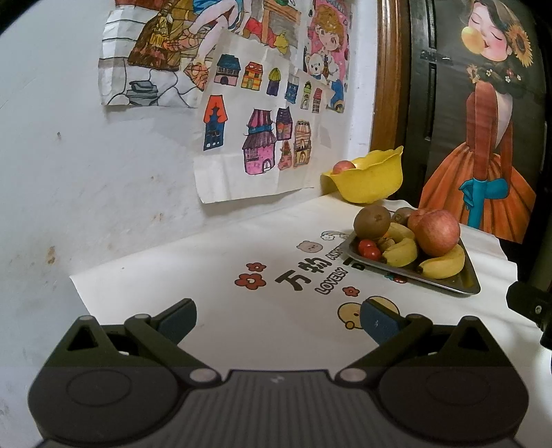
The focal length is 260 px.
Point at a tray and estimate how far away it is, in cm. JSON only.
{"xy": [464, 283], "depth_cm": 27.5}
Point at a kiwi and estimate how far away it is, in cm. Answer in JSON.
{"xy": [372, 221], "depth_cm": 32.7}
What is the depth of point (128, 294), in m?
0.209
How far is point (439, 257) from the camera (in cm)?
29.6
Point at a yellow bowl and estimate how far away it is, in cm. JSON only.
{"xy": [376, 177], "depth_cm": 53.0}
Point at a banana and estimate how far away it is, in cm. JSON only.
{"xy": [443, 266], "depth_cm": 28.1}
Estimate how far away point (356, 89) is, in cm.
68.0
